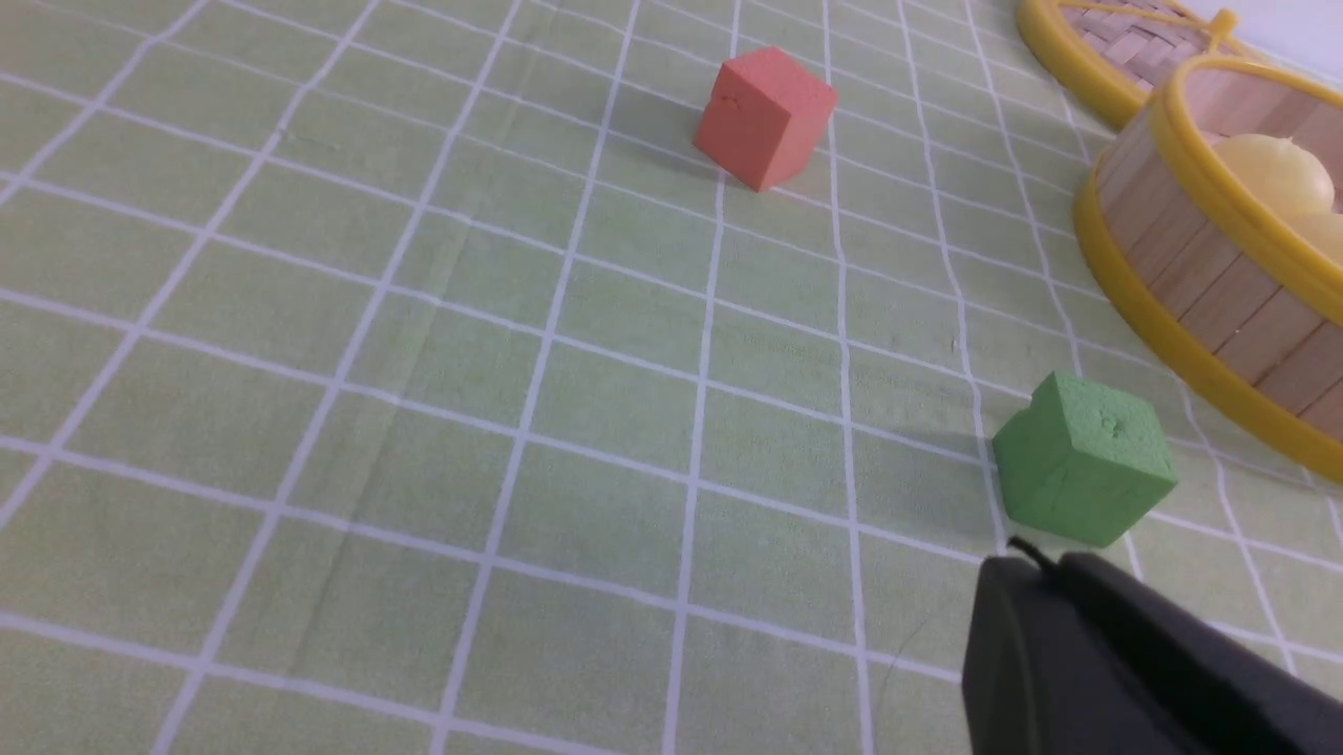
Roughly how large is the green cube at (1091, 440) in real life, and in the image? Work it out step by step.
True size ≈ 4.8 cm
Edge pixels: (1058, 536), (1110, 388)
Size in the image = √((1110 − 1058)² + (536 − 388)²) = 157 px
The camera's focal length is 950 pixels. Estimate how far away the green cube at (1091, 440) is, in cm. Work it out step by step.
Distance = focal length × true size / size in the image = 950 × 4.8 / 157 = 29.0 cm
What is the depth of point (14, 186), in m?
0.249
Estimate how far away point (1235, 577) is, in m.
0.304
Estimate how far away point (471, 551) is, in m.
0.221
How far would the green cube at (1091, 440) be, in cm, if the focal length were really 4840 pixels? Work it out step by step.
Distance = focal length × true size / size in the image = 4840 × 4.8 / 157 = 148.0 cm
